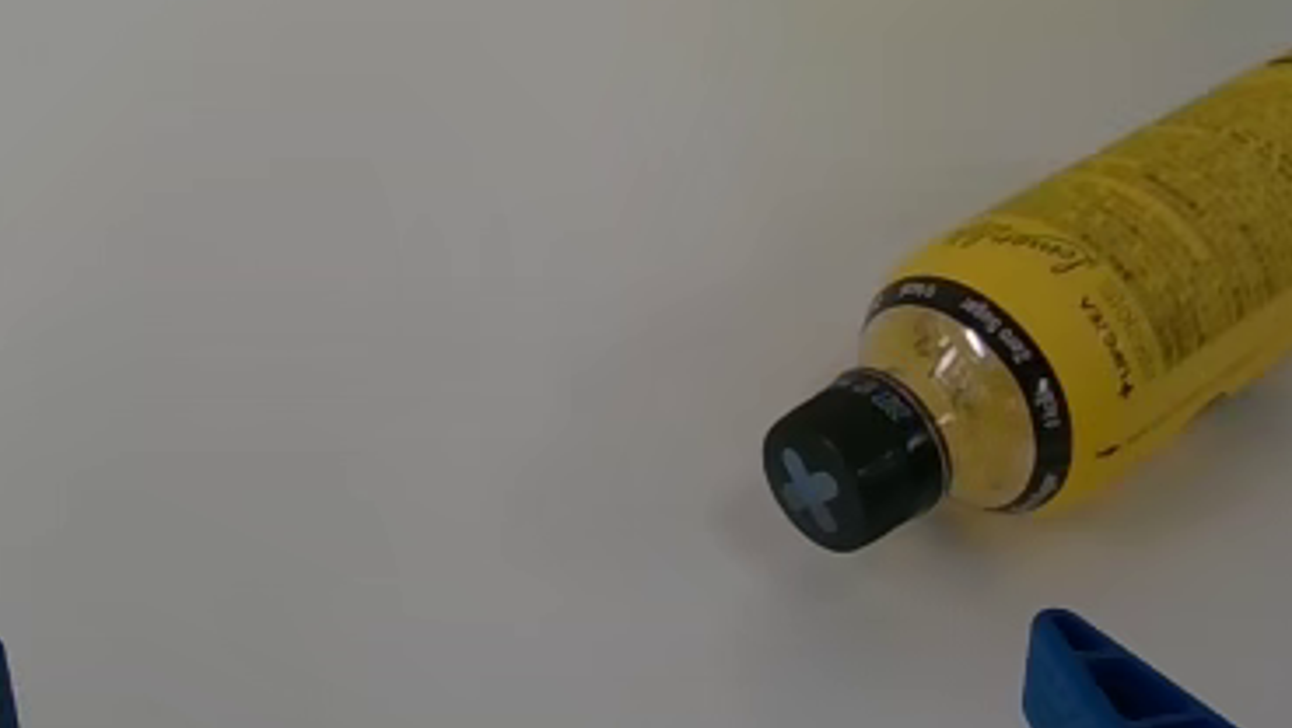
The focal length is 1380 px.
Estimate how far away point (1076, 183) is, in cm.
30.3
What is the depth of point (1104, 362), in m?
0.27
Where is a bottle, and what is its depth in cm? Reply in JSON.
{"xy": [1059, 341], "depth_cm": 26.8}
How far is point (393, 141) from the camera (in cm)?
42.7
